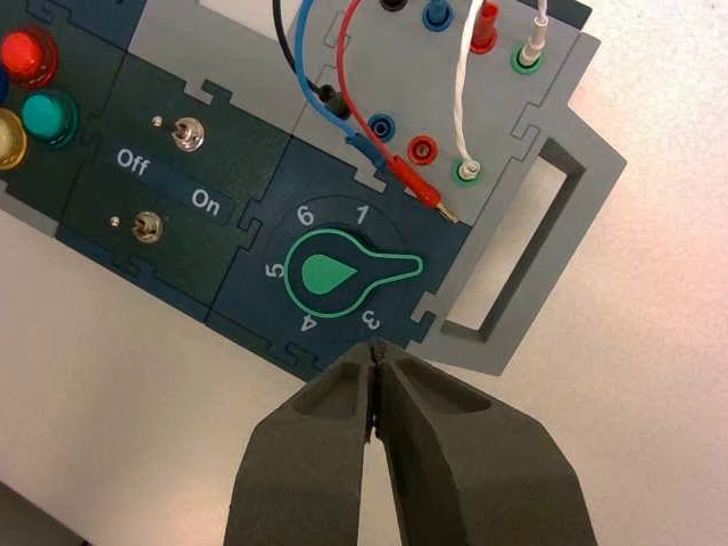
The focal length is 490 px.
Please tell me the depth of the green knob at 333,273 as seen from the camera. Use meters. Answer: 0.218 meters
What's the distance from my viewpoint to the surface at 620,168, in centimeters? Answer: 21.8 centimeters
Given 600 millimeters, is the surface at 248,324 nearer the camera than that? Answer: yes
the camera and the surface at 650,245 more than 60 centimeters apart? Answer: no
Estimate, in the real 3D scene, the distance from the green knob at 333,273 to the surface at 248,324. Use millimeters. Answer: 60 millimeters
